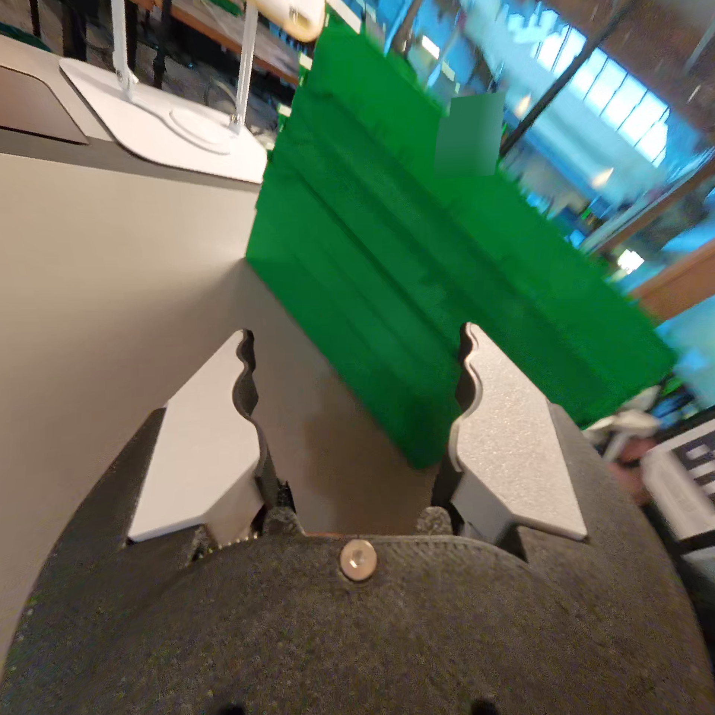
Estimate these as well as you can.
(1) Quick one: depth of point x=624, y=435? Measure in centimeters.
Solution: About 27.6 cm.
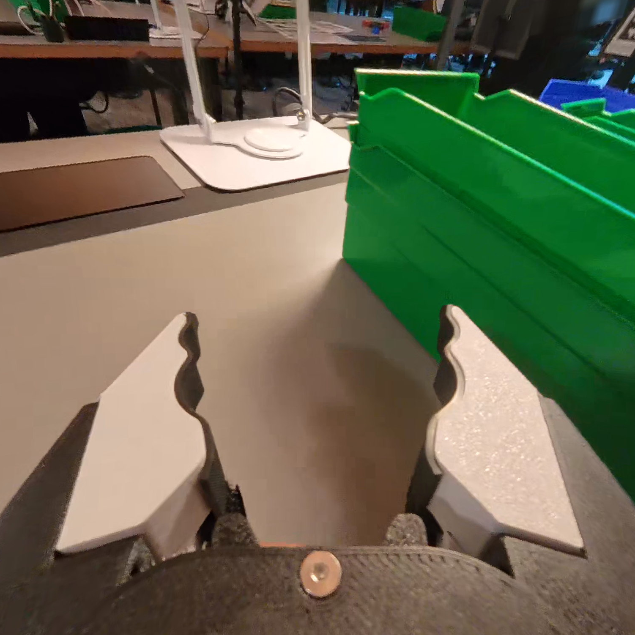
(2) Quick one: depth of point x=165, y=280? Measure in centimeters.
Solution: About 25.4 cm.
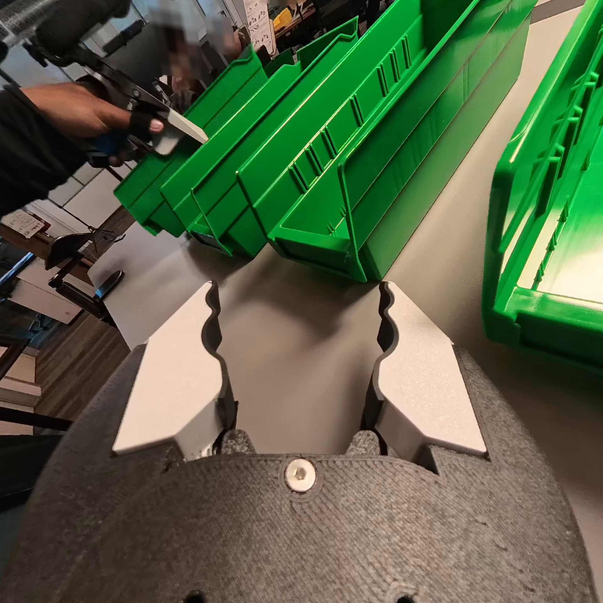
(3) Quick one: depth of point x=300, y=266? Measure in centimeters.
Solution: About 25.6 cm.
